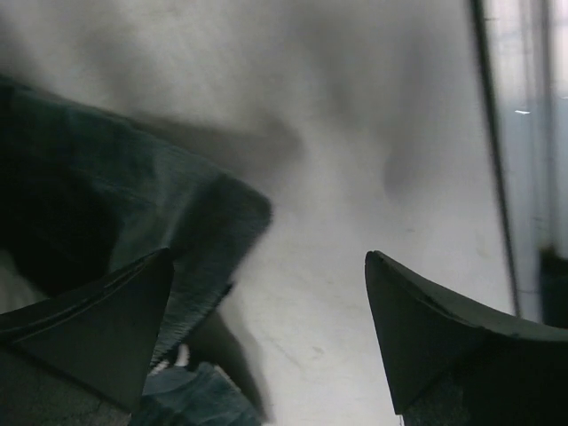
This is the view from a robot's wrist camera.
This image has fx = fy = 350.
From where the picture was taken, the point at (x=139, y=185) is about 199 millimetres away.
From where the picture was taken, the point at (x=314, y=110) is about 154 millimetres away.
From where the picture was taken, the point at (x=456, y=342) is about 71 millimetres away.
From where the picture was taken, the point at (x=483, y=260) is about 179 millimetres away.
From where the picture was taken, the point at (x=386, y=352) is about 118 millimetres away.
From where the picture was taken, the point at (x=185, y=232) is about 163 millimetres away.
